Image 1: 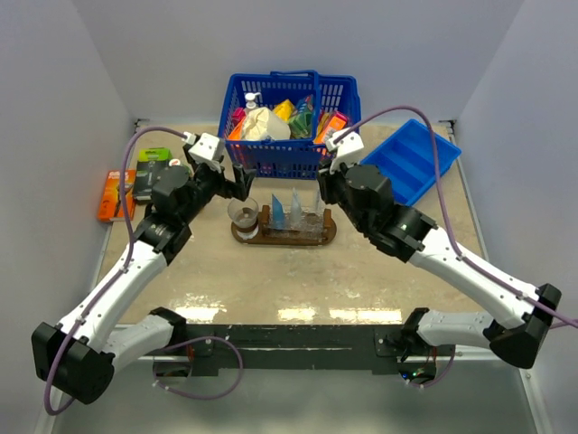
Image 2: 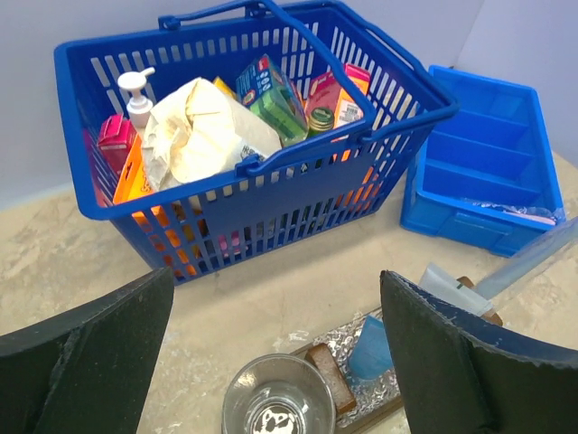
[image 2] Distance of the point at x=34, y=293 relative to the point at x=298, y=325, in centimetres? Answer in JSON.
{"value_cm": 33.0}
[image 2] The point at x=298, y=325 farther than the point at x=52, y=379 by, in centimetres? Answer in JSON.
{"value_cm": 36.0}
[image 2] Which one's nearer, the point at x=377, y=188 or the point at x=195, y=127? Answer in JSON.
{"value": "point at x=195, y=127"}
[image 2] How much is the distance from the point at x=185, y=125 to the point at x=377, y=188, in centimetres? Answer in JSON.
{"value_cm": 26.7}
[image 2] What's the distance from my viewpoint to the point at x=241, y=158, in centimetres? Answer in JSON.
{"value_cm": 31.5}
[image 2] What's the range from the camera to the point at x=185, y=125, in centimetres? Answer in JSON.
{"value_cm": 31.8}
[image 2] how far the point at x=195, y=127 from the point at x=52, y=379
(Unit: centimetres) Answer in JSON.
{"value_cm": 26.8}
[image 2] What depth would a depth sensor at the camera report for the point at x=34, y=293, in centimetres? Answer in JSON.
{"value_cm": 43.2}
